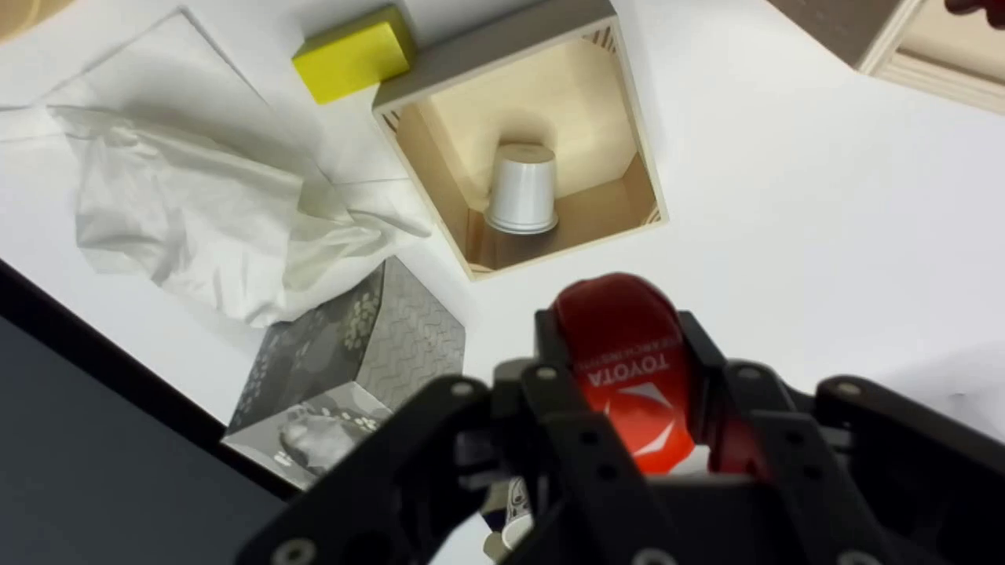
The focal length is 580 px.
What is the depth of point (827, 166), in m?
0.392
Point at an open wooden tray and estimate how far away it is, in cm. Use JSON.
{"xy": [506, 52], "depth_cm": 28.4}
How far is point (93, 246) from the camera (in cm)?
33.4
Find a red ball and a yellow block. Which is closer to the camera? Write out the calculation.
Red ball: at (628, 369), depth ≈ 14.0 cm
Yellow block: at (355, 62), depth ≈ 30.8 cm
Comparison: 14.0 < 30.8
Answer: red ball
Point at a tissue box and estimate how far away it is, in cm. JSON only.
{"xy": [408, 337], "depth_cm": 37.3}
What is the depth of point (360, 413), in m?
0.328
